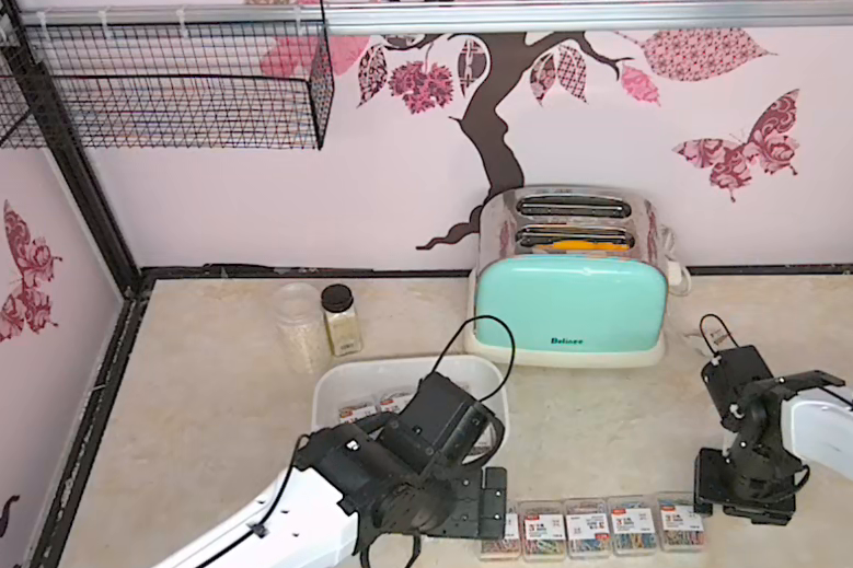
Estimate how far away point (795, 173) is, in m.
1.145
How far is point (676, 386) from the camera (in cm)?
110.5
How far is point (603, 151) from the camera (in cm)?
112.5
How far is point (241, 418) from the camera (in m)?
1.079
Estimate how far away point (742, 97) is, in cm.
105.5
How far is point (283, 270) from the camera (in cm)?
127.3
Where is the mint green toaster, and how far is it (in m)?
(573, 275), 0.993 m
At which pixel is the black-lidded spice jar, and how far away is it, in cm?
(345, 332), 109.2 cm
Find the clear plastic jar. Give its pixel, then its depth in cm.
(301, 326), 104.8 cm
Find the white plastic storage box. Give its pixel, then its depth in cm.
(338, 396), 102.4 cm
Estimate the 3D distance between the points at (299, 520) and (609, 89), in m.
0.760
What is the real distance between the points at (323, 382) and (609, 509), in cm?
39.3
